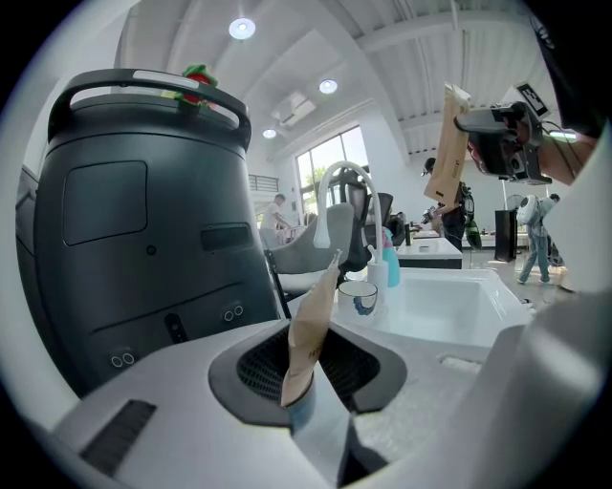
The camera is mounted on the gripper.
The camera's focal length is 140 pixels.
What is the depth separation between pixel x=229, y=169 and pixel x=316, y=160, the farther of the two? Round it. Approx. 5.65 metres.
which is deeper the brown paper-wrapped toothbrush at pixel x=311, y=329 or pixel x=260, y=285 Pixel x=260, y=285.
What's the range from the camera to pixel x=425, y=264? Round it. Approx. 0.73 metres.
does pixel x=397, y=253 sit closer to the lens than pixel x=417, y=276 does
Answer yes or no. No.
